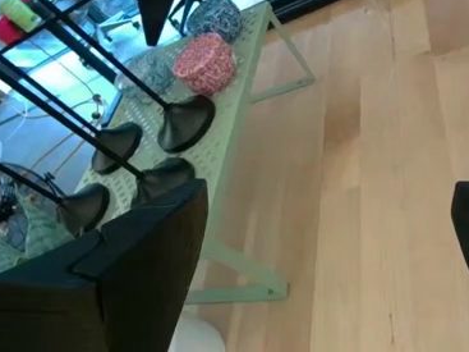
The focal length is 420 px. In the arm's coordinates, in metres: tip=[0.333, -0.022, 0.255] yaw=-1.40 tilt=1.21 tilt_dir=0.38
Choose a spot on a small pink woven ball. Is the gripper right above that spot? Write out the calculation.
Small pink woven ball: pixel (205, 62)
Where the gripper would land: below the image
Offset right in the image: about -0.152 m
Offset up in the image: about 0.271 m
Image right, in the arm's axes = (cos(yaw), sin(yaw)) = (cos(-1.40), sin(-1.40)) = (0.170, -0.985)
Image up, in the arm's axes = (-sin(yaw), cos(yaw)) = (0.985, 0.170)
Move = offset right * image right + offset up * image up = -0.152 * (0.170, -0.985) + 0.271 * (0.985, 0.170) = (0.241, 0.196) m
Goal = tip + move = (0.333, -0.022) + (0.241, 0.196) = (0.574, 0.174) m
Length of the move = sqrt(0.241^2 + 0.196^2) = 0.311 m
Lined up (within 0.02 m)? 0.311 >= 0.02, so no
